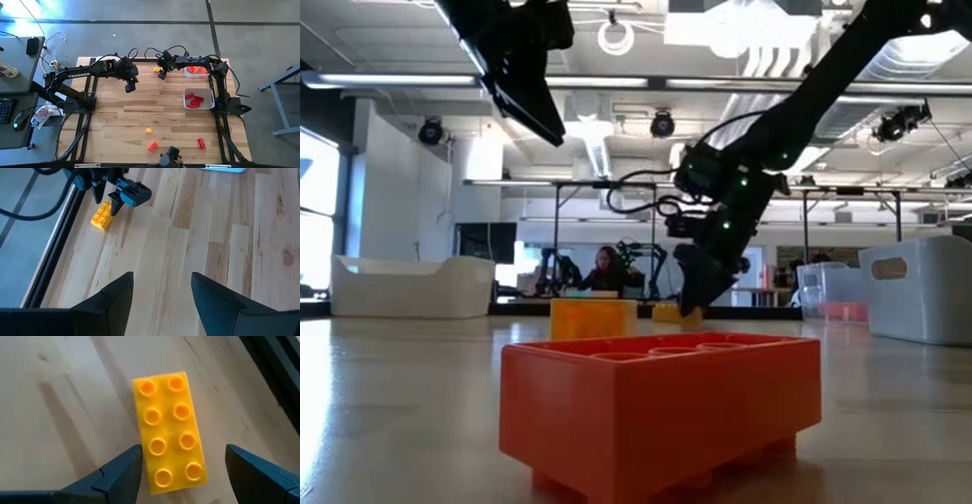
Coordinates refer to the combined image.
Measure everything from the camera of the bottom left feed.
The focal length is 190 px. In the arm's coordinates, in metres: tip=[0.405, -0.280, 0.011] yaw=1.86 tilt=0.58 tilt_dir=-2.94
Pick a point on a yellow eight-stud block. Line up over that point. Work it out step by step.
Yellow eight-stud block: at (170, 431)
Going straight down, the gripper lands at: (186, 452)
Offset right in the picture ≈ -0.010 m
Offset up in the picture ≈ 0.010 m
Picture right, in the arm's axes = (cos(yaw), sin(yaw)) = (cos(1.86), sin(1.86)) = (-0.285, 0.958)
Picture up, in the arm's axes = (-sin(yaw), cos(yaw)) = (-0.958, -0.285)
Move = offset right · picture right + offset up · picture up = -0.010 · (-0.285, 0.958) + 0.010 · (-0.958, -0.285) = (-0.007, -0.012) m
New position = tip + move = (0.405, -0.280) + (-0.007, -0.012) = (0.398, -0.292) m
Length of the move = √((-0.007)² + (-0.012)²) = 0.014 m
Lined up before the move (within 0.02 m)? 0.014 < 0.02, so yes
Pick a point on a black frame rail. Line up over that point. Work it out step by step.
Black frame rail: at (287, 366)
Going straight down, the gripper lands at: (186, 452)
Offset right in the picture ≈ 0.069 m
Offset up in the picture ≈ 0.057 m
Picture right, in the arm's axes = (cos(yaw), sin(yaw)) = (cos(1.86), sin(1.86)) = (-0.285, 0.958)
Picture up, in the arm's axes = (-sin(yaw), cos(yaw)) = (-0.958, -0.285)
Move = offset right · picture right + offset up · picture up = 0.069 · (-0.285, 0.958) + 0.057 · (-0.958, -0.285) = (-0.074, 0.050) m
New position = tip + move = (0.405, -0.280) + (-0.074, 0.050) = (0.331, -0.230) m
Length of the move = √((-0.074)² + 0.050²) = 0.089 m
Lined up before the move (within 0.02 m)? 0.089 ≥ 0.02, so no
